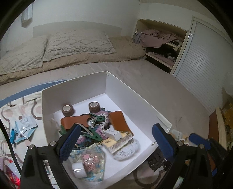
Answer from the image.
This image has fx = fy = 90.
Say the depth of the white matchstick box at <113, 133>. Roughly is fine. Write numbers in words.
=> Twenty-one centimetres
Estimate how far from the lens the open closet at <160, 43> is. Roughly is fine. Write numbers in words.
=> Eighty-three centimetres
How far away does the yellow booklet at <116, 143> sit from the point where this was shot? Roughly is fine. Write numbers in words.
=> Twenty centimetres
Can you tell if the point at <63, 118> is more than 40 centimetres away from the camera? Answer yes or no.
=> No
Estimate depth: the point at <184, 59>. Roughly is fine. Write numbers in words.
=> Sixty-seven centimetres
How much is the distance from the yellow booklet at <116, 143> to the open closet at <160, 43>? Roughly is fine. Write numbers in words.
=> One hundred fourteen centimetres
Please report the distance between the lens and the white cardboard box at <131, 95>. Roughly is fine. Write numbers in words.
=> Twenty-nine centimetres
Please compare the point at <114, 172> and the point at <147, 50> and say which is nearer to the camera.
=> The point at <114, 172>
